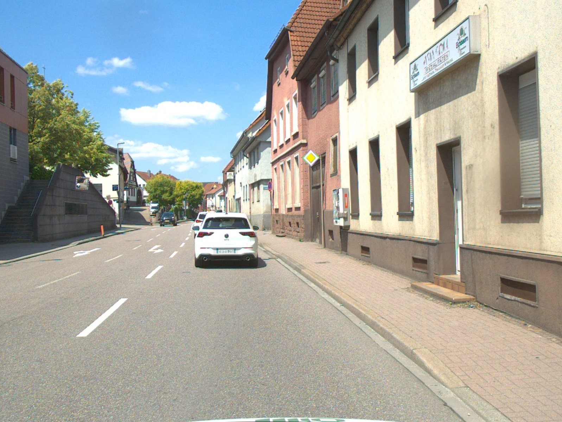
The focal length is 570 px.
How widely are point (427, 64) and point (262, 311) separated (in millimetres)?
4727

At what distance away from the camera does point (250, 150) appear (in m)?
42.5

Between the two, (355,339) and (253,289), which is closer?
(355,339)

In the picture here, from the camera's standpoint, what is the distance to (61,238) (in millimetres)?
32713

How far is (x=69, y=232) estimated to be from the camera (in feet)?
114

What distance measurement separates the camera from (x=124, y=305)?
9216 millimetres

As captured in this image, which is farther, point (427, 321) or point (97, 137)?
point (97, 137)

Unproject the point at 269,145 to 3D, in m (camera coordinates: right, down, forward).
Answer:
(-0.80, -4.25, 38.33)

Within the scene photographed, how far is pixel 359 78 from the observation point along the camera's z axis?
14.7 meters

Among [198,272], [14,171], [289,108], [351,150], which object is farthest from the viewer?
[14,171]

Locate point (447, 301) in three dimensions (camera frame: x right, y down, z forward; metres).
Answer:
(2.43, 1.25, 8.34)

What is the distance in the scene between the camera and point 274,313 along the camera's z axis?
8533 millimetres

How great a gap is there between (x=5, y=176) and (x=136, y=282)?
20.7 m

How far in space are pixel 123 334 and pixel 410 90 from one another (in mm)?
6633

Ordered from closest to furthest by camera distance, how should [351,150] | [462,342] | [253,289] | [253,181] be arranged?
[462,342] < [253,289] < [351,150] < [253,181]

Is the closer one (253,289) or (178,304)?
(178,304)

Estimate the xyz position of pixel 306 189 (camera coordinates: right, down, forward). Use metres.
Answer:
(1.10, -0.86, 24.39)

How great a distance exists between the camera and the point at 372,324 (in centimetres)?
759

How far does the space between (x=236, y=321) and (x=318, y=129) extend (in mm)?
14821

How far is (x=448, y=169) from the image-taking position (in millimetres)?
9430

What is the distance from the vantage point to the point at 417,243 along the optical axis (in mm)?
10462

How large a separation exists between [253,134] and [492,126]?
38266 mm

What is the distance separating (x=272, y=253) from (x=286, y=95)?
10.1 meters
